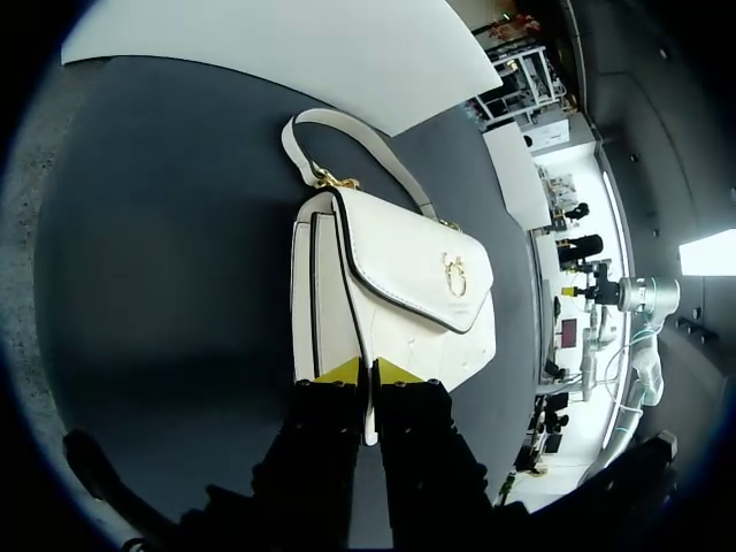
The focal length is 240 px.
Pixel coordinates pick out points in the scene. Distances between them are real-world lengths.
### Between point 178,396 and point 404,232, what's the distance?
It's about 0.160 meters.

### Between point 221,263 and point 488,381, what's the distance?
It's about 0.431 meters.

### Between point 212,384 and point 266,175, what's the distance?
It's about 0.133 meters.

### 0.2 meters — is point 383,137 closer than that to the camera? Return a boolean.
false

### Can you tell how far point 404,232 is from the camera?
About 0.143 meters.

